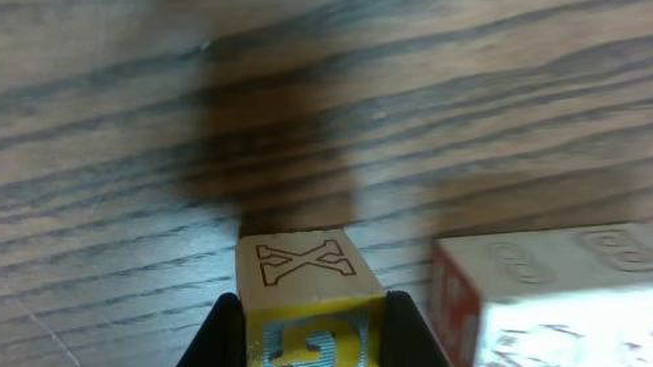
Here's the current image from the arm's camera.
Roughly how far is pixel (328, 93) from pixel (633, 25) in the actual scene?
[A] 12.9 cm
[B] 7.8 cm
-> B
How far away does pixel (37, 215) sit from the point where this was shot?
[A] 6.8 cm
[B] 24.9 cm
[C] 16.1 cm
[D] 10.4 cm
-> D
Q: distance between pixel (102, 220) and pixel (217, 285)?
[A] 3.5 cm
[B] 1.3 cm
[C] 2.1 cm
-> A
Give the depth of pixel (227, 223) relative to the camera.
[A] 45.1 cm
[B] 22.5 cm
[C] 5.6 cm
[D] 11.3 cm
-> D
